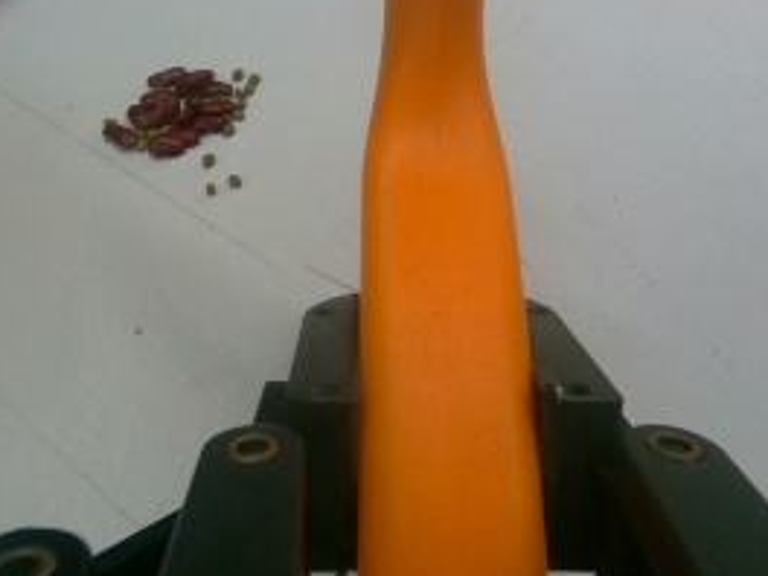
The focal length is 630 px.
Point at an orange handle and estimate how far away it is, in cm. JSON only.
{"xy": [452, 522], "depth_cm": 7.4}
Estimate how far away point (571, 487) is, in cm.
7.7
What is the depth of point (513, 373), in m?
0.083
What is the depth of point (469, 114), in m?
0.107
